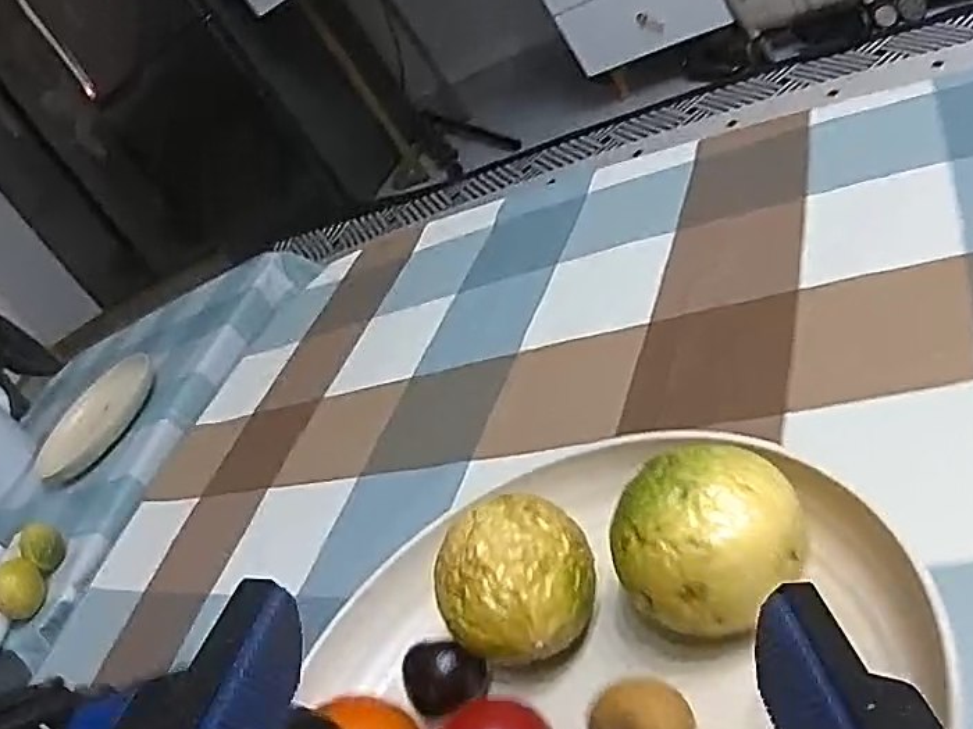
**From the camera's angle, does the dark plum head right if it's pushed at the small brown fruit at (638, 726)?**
yes

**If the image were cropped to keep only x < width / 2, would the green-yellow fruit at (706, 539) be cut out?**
yes

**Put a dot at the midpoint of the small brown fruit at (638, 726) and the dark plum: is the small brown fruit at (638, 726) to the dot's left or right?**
right

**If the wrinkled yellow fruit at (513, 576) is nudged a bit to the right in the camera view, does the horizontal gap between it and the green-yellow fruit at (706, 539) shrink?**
yes

